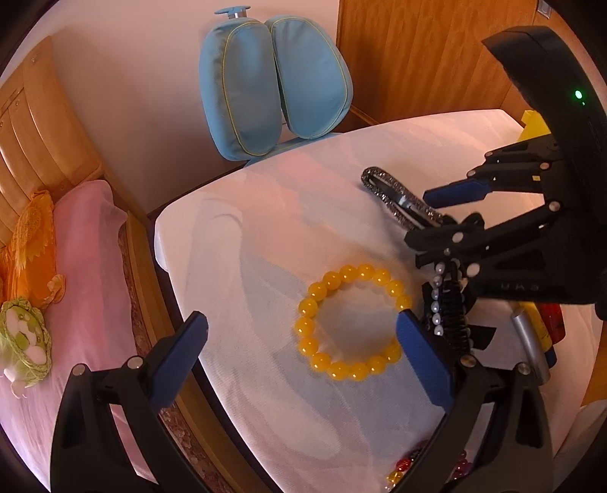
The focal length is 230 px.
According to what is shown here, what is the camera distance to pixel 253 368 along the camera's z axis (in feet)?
0.406

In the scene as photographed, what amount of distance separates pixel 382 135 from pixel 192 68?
0.766 m

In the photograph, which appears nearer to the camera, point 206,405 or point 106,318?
point 106,318

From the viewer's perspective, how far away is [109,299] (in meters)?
0.389

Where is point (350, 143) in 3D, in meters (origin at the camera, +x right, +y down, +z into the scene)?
(0.050, -0.107, 0.216)

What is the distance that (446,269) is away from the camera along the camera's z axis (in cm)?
12.3

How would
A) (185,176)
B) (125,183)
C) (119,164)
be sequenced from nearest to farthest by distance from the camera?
(119,164), (125,183), (185,176)

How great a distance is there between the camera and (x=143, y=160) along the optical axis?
73.8cm

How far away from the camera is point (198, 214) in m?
0.173

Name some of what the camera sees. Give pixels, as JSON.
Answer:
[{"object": "yellow bead bracelet", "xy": [351, 322]}]

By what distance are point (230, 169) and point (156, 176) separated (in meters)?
0.372

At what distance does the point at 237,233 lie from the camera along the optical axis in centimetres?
16.6

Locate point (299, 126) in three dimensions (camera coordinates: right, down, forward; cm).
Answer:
(-0.5, -36.3, 62.1)

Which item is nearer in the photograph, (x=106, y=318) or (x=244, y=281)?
(x=244, y=281)

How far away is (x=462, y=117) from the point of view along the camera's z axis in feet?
0.915

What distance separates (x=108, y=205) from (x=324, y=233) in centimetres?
72.6

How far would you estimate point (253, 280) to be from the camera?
15.0cm

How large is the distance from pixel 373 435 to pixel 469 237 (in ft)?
0.420
